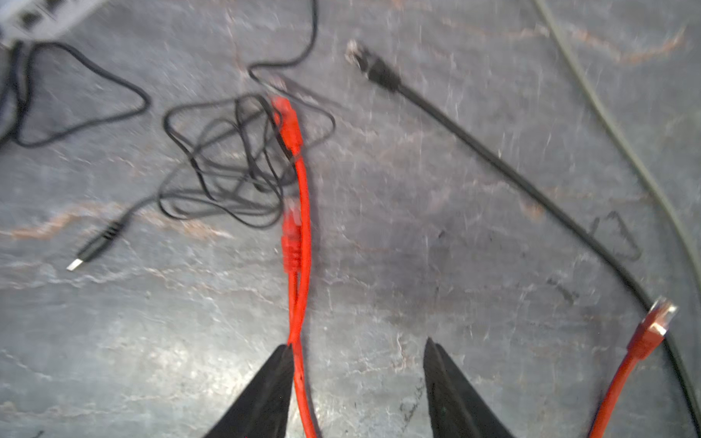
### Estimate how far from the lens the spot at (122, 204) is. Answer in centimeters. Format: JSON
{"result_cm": 16.4}

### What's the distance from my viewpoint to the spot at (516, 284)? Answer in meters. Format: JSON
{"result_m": 0.188}

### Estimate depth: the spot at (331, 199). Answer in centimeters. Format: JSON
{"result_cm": 17.8}

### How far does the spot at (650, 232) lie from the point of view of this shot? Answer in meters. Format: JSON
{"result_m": 0.203}

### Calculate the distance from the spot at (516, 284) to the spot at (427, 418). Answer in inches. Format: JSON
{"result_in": 4.2}

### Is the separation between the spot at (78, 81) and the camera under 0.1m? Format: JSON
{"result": false}

